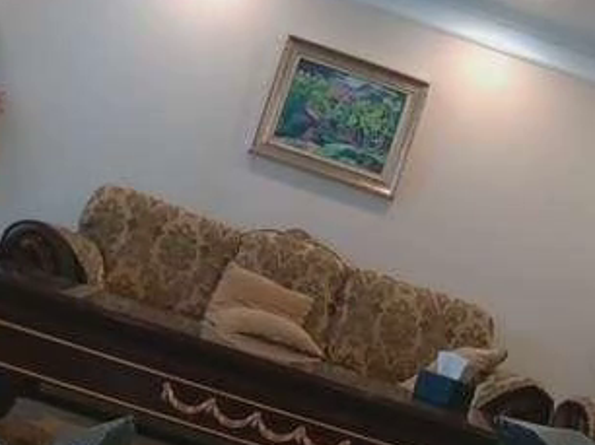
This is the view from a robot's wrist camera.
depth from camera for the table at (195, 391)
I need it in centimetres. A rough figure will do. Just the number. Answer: 176
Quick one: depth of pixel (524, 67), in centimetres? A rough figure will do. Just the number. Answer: 420
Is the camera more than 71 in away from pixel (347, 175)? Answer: yes
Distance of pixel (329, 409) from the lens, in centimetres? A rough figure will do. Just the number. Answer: 177
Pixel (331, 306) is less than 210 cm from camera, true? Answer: no
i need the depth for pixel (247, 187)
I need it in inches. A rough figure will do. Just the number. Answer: 158
